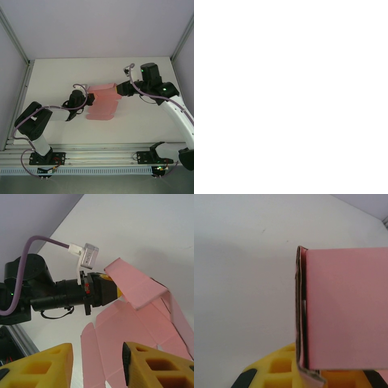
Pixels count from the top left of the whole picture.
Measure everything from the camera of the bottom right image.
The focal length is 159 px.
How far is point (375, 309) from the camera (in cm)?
5.6
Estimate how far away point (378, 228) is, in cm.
59.5
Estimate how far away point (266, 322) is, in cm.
17.3
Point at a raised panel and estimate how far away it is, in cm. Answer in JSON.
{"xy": [370, 307], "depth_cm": 5.6}
